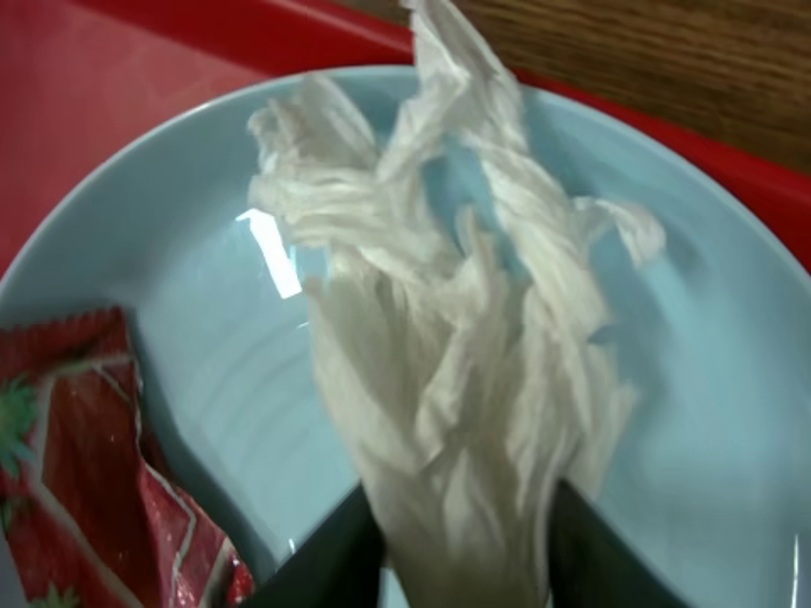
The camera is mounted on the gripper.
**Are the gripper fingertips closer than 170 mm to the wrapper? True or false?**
true

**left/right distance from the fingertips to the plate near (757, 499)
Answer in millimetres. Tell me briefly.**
Roughly 55 mm to the right for the plate.

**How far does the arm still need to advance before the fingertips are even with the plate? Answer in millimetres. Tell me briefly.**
6 mm.

